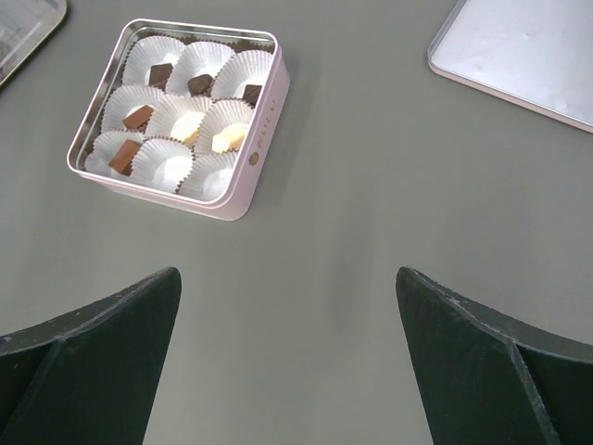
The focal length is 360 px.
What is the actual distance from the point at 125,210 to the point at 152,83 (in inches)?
5.69

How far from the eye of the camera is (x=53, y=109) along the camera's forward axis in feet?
1.483

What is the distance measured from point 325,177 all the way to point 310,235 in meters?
0.059

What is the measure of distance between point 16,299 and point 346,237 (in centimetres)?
36.4

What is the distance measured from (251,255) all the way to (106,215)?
176mm

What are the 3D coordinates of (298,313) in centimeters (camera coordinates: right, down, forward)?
(0.2, 7.9, 32.8)

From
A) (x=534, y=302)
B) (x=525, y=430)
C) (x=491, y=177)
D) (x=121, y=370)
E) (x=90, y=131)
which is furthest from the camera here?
(x=90, y=131)

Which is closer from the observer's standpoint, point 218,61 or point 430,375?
point 430,375

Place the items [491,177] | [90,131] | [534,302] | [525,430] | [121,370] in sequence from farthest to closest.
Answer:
1. [90,131]
2. [491,177]
3. [534,302]
4. [121,370]
5. [525,430]

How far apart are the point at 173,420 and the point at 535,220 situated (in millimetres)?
365

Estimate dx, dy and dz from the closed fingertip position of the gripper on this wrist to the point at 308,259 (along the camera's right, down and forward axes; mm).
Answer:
(15, 11, 190)

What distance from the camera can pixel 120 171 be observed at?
0.382m

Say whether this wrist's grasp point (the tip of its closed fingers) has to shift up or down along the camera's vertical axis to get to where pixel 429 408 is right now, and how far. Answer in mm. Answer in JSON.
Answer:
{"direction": "down", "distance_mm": 38}

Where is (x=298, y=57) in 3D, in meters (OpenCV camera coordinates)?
(0.003, -0.185, 0.398)

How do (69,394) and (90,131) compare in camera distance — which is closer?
(69,394)

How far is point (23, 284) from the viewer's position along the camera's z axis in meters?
0.395

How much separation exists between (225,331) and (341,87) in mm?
271

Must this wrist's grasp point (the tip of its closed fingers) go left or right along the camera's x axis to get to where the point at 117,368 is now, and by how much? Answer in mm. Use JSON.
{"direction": "left", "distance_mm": 44}

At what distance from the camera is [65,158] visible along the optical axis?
42.8 cm

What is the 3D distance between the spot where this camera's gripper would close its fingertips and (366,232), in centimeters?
19.8

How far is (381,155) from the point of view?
1.150ft

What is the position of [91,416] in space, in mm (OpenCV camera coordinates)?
(-48, 44, 83)

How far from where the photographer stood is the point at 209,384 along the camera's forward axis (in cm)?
32.8

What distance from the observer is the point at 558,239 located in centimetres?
30.1

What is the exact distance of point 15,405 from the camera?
6.1 centimetres

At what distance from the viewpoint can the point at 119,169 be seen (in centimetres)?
38.3

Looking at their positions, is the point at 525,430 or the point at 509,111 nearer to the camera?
the point at 525,430
